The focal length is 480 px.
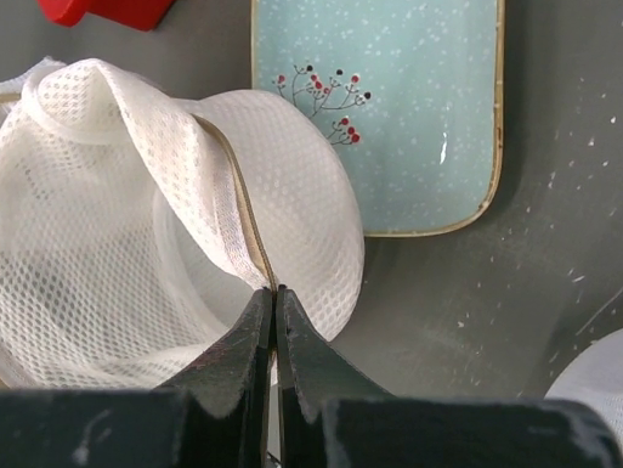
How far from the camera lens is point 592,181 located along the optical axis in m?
0.214

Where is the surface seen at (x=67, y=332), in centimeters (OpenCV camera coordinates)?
(-10.7, 4.3, 20.1)

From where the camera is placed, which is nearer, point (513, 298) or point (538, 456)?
point (538, 456)

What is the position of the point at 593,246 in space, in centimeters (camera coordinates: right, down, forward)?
(12.4, 0.5, 21.4)

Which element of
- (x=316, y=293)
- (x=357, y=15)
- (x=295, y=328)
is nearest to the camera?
(x=295, y=328)

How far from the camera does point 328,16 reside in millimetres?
269

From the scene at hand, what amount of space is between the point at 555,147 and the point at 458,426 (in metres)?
0.220

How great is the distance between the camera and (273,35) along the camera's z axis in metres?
0.275

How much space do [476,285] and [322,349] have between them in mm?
164

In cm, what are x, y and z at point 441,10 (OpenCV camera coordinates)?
(6.4, -11.0, 23.6)

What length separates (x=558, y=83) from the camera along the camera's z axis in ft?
0.723

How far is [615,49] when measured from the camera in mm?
209

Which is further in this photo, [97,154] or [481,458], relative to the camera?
[97,154]

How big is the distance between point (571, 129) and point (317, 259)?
129mm

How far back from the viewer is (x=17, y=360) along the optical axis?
0.634 feet

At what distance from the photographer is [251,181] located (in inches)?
7.68

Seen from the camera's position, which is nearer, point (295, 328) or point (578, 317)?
point (295, 328)

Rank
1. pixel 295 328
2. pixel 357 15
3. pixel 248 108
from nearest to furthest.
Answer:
pixel 295 328 < pixel 248 108 < pixel 357 15

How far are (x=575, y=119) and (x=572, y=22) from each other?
1.72 inches

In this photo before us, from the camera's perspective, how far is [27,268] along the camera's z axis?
20.0 centimetres

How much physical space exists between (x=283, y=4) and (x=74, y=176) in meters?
0.156

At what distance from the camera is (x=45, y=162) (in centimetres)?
19.9

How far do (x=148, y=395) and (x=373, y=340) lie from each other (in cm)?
24.3
